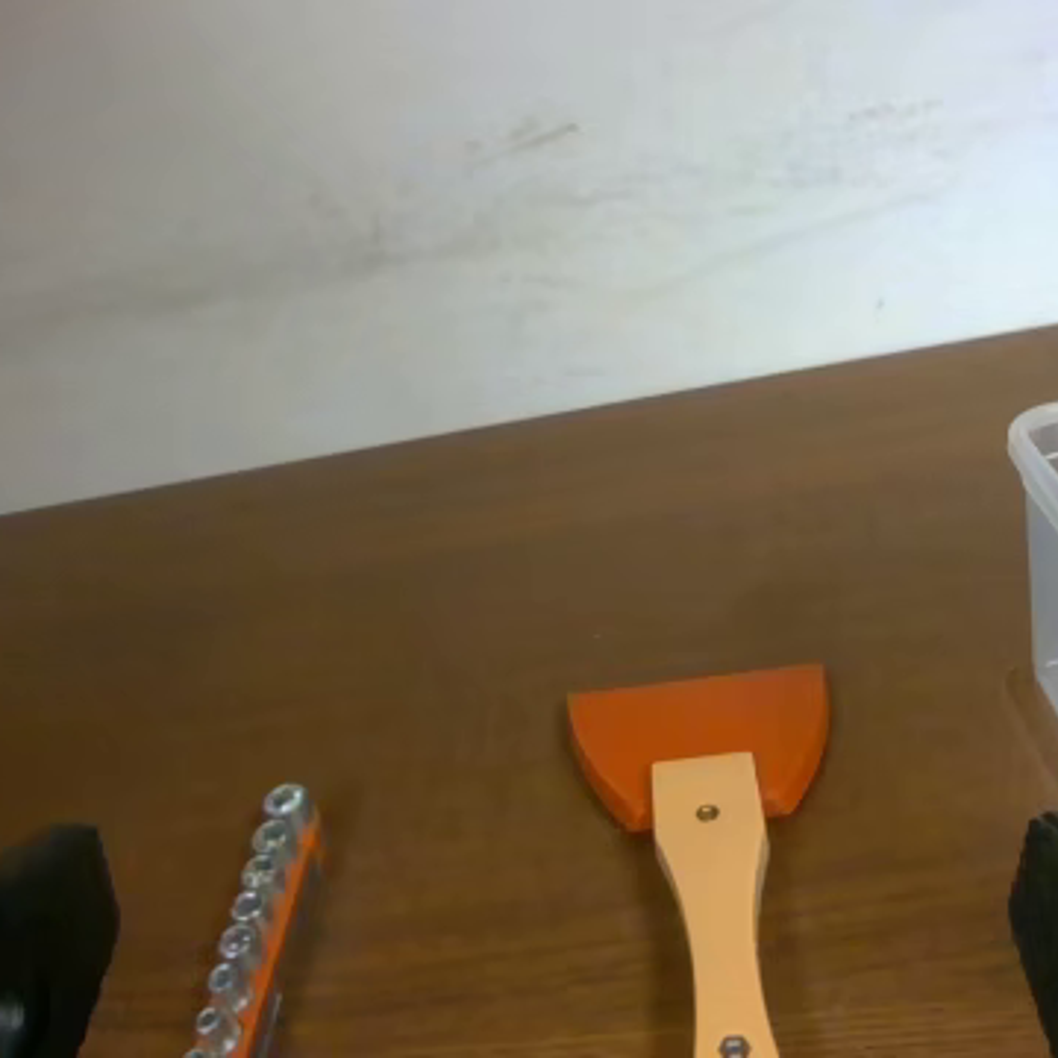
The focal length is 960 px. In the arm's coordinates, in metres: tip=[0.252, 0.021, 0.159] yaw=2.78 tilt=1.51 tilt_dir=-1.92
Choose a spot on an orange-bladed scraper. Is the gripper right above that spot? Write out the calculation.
Orange-bladed scraper: pixel (695, 747)
Going straight down, the gripper lands: below the image
Gap right in the image ~ 0.012 m
Gap up in the image ~ 0.184 m
Image right, in the arm's axes = (cos(yaw), sin(yaw)) = (cos(2.78), sin(2.78)) = (-0.935, 0.354)
Image up, in the arm's axes = (-sin(yaw), cos(yaw)) = (-0.354, -0.935)
Move = gap right * image right + gap up * image up = 0.012 * (-0.935, 0.354) + 0.184 * (-0.354, -0.935) = (-0.076, -0.168) m
New position = tip + move = (0.252, 0.021) + (-0.076, -0.168) = (0.176, -0.147) m
Distance to move = sqrt((-0.076)**2 + (-0.168)**2) = 0.184 m
Lined up (within 0.02 m)? 0.184 >= 0.02, so no
